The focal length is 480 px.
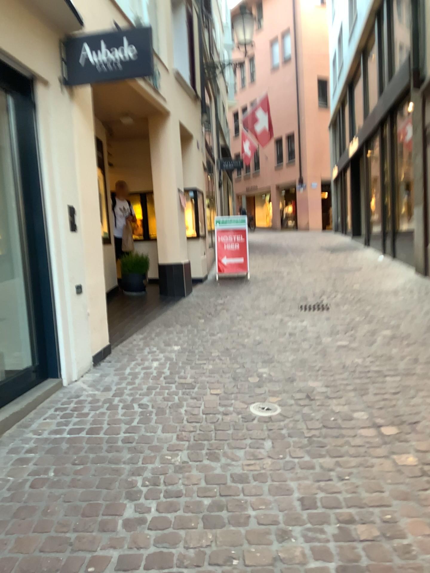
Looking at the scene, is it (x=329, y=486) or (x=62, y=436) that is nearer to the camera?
(x=329, y=486)

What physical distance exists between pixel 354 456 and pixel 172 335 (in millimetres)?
2674

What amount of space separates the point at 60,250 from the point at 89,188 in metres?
0.71

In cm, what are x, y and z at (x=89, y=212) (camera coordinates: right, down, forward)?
(-107, -58, 408)

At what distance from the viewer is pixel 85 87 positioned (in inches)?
153

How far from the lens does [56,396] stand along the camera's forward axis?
341 cm

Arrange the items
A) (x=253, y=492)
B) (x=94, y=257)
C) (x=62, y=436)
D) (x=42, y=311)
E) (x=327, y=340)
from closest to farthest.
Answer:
(x=253, y=492)
(x=62, y=436)
(x=42, y=311)
(x=94, y=257)
(x=327, y=340)

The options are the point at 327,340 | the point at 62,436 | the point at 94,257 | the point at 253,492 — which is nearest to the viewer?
the point at 253,492

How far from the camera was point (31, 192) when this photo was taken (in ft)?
11.7

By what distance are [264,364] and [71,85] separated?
274 cm

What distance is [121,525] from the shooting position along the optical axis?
198cm

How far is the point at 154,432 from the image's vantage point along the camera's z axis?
2811mm

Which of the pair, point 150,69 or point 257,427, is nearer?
point 257,427

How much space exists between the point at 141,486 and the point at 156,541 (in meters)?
0.39

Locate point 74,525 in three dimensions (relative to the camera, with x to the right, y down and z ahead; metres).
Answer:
(-0.58, 1.02, 1.98)

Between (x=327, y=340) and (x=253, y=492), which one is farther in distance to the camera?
(x=327, y=340)

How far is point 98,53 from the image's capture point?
3.65 meters

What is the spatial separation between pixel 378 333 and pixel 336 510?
9.18 ft

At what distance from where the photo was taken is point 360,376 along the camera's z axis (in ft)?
11.9

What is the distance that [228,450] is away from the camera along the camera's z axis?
8.47 ft

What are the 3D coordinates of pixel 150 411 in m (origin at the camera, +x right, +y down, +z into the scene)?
(-0.42, 0.86, 3.10)

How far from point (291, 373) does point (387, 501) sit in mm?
1646

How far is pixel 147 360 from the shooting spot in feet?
13.7
